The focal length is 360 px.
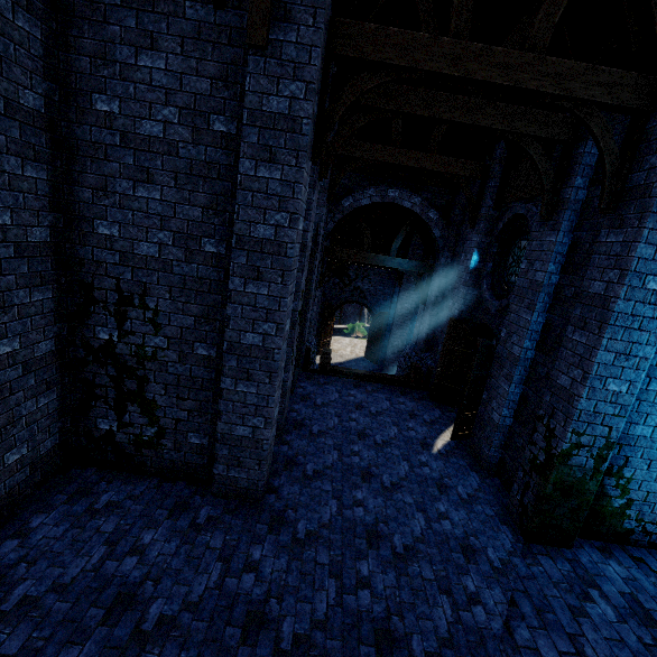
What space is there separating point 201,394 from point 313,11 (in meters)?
5.21

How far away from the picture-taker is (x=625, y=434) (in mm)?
5604

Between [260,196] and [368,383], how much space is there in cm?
802

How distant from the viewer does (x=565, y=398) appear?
5.47 metres

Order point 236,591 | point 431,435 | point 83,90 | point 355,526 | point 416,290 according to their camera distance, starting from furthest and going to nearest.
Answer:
point 416,290
point 431,435
point 355,526
point 83,90
point 236,591

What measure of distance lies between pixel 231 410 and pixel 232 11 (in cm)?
517

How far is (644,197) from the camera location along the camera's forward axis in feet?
15.4

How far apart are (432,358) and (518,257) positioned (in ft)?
17.3

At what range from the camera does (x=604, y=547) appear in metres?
6.01

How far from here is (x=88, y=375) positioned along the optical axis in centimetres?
566

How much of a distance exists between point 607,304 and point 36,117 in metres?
7.80

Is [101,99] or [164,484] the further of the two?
[164,484]

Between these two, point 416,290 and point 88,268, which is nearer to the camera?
point 88,268

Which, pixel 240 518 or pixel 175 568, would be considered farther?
pixel 240 518

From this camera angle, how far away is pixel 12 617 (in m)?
3.71

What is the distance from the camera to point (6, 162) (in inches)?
165

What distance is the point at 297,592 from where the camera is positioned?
174 inches

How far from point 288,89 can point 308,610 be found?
625 cm

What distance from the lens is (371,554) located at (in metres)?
5.13

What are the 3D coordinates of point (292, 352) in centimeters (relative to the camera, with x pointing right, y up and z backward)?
(-73, -49, -720)

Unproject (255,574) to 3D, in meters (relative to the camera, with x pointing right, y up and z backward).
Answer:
(-0.95, -3.18, -4.56)

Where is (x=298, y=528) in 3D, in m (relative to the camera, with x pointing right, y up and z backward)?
(-0.45, -3.06, -5.39)

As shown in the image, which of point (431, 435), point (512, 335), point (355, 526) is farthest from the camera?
point (431, 435)
